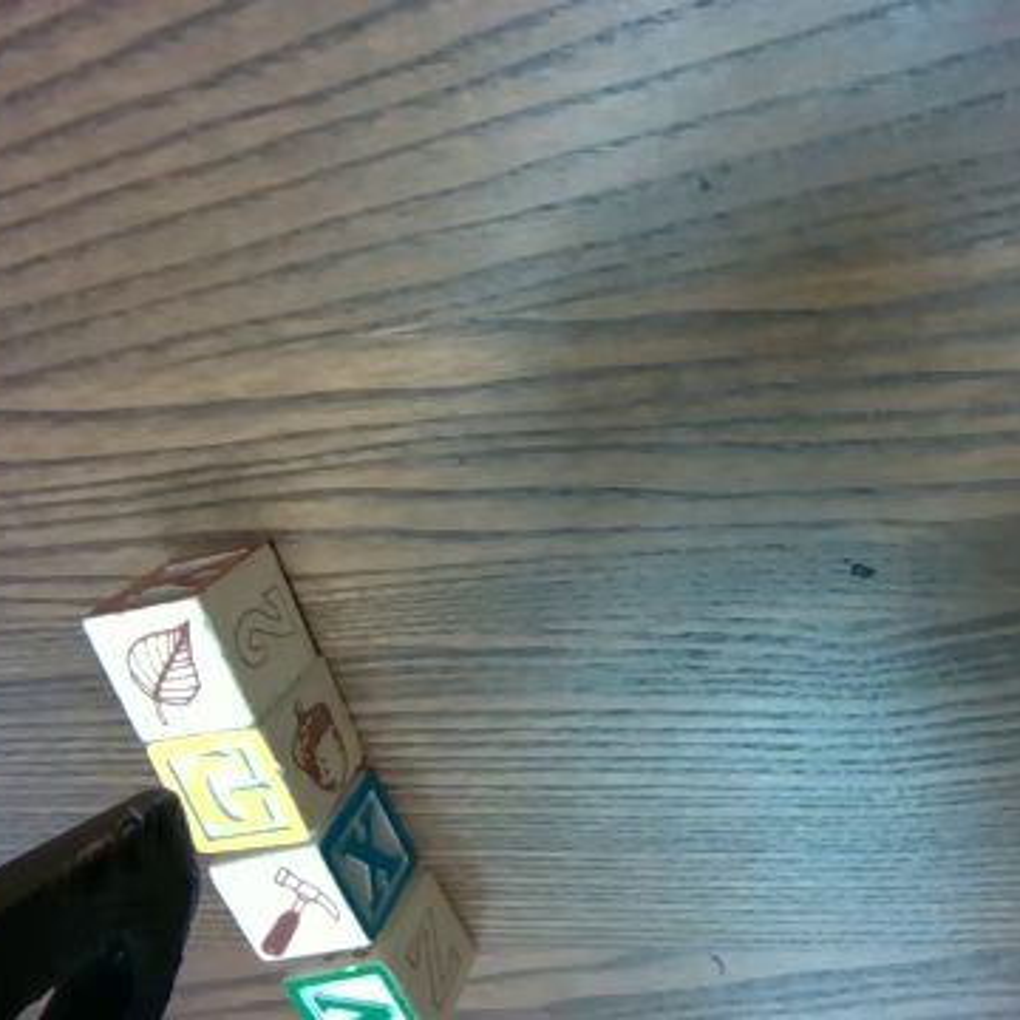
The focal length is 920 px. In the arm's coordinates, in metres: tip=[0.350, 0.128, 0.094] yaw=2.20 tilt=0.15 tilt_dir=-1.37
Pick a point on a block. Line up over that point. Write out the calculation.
Block: at (202, 647)
Where the gripper would land: (702, 501)
Gap right in the image ≈ -0.098 m
Gap up in the image ≈ -0.025 m
Image right, in the arm's axes = (cos(yaw), sin(yaw)) = (cos(2.20), sin(2.20)) = (-0.589, 0.808)
Image up, in the arm's axes = (-sin(yaw), cos(yaw)) = (-0.808, -0.589)
Move = gap right · image right + gap up · image up = -0.098 · (-0.589, 0.808) + (-0.025) · (-0.808, -0.589) = (0.078, -0.064) m
Goal = tip + move = (0.350, 0.128) + (0.078, -0.064) = (0.428, 0.064) m
Distance to move = √(0.078² + (-0.064)²) = 0.101 m
Lined up to begin with (within 0.02 m)? 0.101 ≥ 0.02, so no
